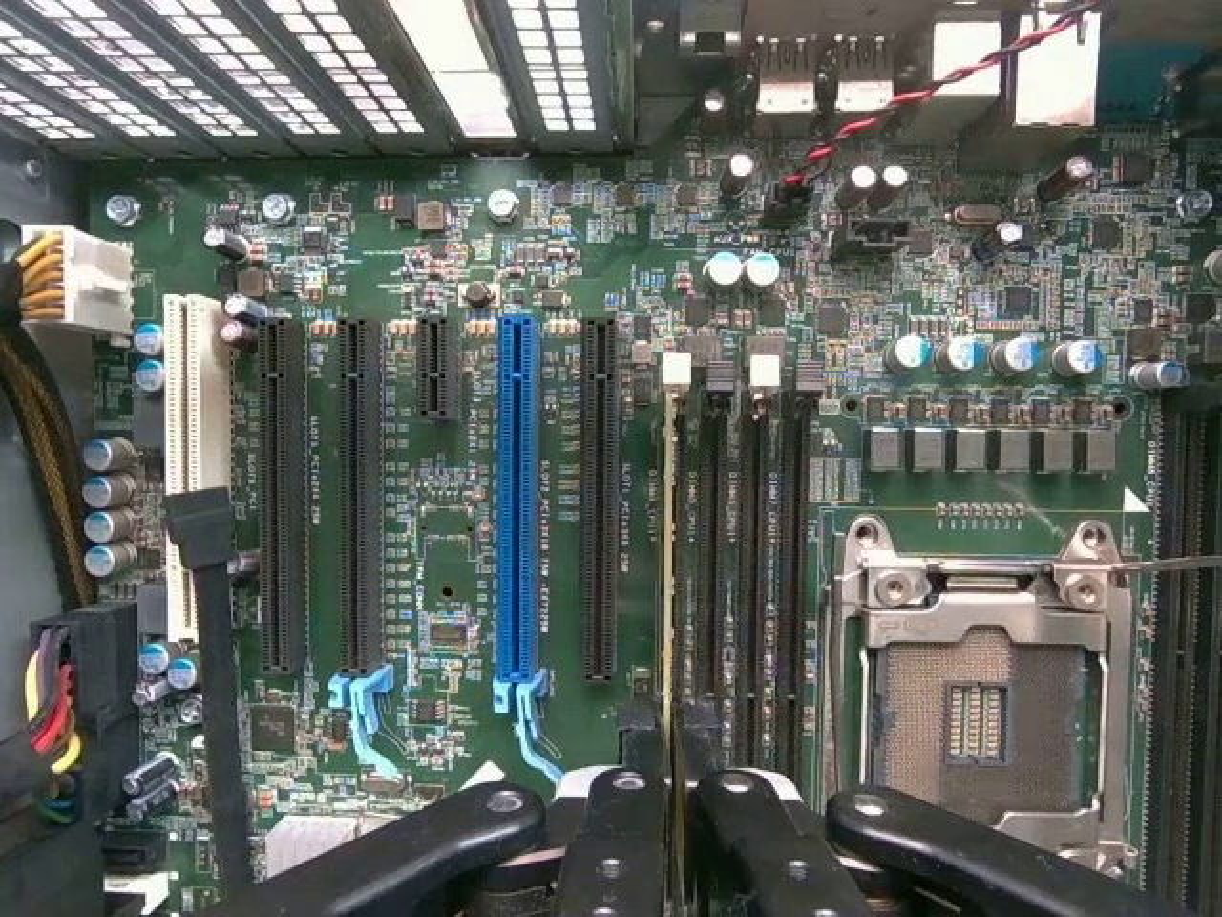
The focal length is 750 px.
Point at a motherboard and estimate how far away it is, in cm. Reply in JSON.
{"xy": [459, 285], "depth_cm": 19.2}
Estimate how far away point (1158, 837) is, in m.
0.19
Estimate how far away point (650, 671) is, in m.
0.19
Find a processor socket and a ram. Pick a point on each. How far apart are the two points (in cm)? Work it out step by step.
Processor socket: at (974, 690), depth: about 18.7 cm
Ram: at (669, 574), depth: about 18.7 cm
Gap in the image plane: about 8.2 cm
Depth gap = 18.7 - 18.7 = 0.0 cm
Total distance = sqrt(gap in the image plane^2 + depth gap^2) = sqrt(8.2^2 + 0.0^2) = 8.2 cm
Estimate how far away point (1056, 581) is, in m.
0.18
